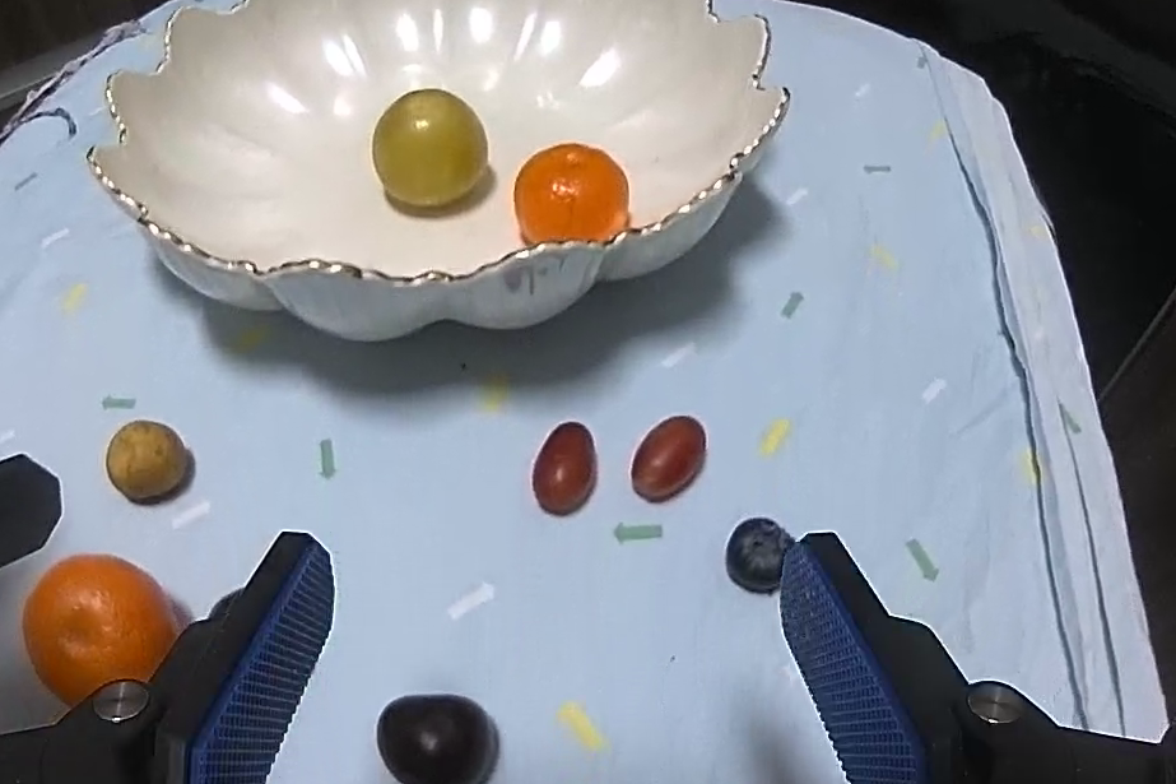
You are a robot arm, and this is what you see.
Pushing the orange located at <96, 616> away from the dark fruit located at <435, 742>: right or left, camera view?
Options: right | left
left
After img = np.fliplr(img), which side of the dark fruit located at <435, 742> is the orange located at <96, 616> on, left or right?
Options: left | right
right
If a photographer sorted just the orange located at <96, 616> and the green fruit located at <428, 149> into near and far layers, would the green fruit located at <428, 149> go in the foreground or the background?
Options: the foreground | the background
the background
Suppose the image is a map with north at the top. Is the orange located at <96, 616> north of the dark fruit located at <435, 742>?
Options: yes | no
yes
